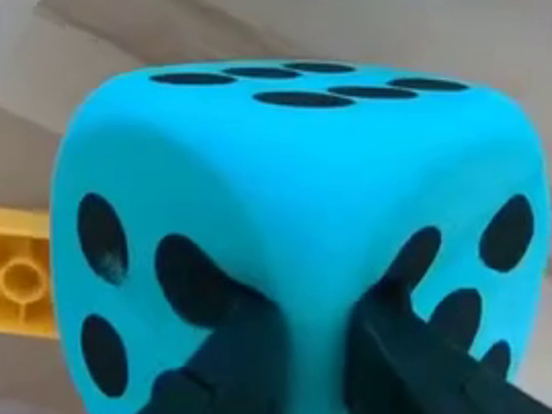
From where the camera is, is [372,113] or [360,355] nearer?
[360,355]

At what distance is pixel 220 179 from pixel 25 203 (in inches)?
4.79

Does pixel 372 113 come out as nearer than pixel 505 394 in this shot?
No

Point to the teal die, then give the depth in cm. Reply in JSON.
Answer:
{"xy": [294, 232], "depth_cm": 9.8}

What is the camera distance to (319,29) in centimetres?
20.2

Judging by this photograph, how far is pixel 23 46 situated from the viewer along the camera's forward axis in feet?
0.63

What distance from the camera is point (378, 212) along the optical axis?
0.10 meters

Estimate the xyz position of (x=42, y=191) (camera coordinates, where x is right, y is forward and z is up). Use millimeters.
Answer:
(-73, 205, 5)

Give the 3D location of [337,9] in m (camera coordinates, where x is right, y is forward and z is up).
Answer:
(0.018, 0.201, 0.059)

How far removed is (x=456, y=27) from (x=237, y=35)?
0.07 m

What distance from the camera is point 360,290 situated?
0.325 ft

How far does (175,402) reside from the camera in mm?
67

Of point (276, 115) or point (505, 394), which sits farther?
point (276, 115)

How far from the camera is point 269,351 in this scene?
80 mm

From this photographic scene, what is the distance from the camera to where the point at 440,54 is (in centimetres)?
20.9

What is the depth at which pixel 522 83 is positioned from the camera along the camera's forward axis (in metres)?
0.21

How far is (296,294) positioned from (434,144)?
0.122 ft

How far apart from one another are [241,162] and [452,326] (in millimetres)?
55
